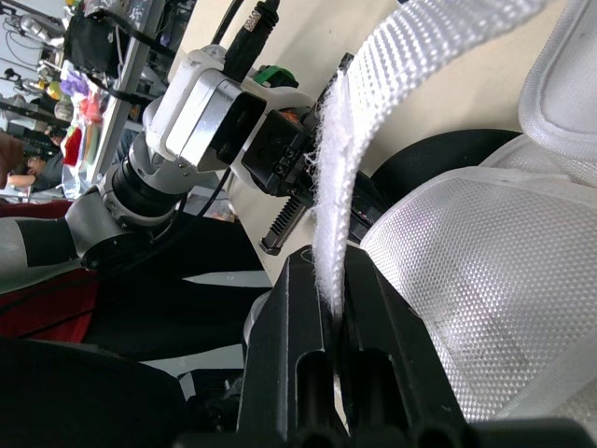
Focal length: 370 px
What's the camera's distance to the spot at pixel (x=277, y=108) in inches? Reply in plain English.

Measured from the camera, the spot at pixel (x=277, y=108) is 7.5 inches away.

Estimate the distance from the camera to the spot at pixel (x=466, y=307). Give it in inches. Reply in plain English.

Judging by eye, the spot at pixel (x=466, y=307) is 4.7 inches from the camera.

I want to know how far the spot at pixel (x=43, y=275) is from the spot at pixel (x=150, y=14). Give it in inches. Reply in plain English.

The distance separating the spot at pixel (x=43, y=275) and the spot at pixel (x=150, y=14) is roughly 37.9 inches.

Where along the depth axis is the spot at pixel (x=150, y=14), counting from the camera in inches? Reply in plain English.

Judging by eye, the spot at pixel (x=150, y=14) is 39.6 inches from the camera.

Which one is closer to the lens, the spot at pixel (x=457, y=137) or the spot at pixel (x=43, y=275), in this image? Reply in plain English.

Of the spot at pixel (x=43, y=275) and the spot at pixel (x=457, y=137), the one nearer the lens is the spot at pixel (x=457, y=137).

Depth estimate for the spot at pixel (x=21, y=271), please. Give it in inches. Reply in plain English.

The spot at pixel (x=21, y=271) sits 11.5 inches from the camera.

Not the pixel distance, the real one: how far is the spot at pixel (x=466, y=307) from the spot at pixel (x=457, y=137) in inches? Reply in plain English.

The 3D distance between the spot at pixel (x=466, y=307) and the spot at pixel (x=457, y=137) comes to 3.9 inches.

